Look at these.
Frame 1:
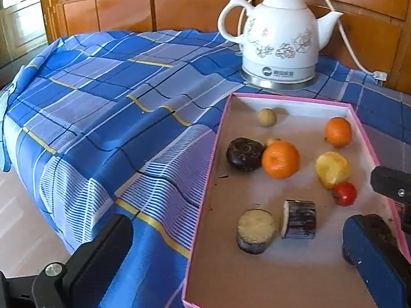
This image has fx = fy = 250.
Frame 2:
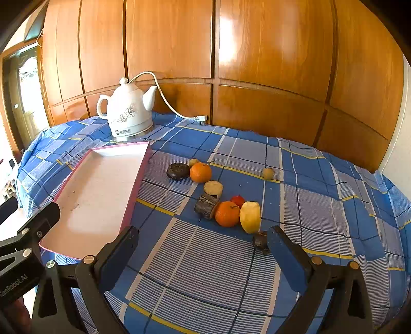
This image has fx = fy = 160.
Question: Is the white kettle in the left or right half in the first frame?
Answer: Right

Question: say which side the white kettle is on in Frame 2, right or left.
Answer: Left

